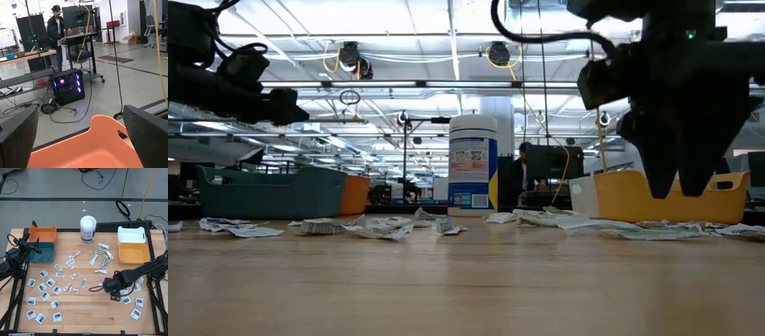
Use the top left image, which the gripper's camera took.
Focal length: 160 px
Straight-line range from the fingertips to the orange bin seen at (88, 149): 0.244 m.
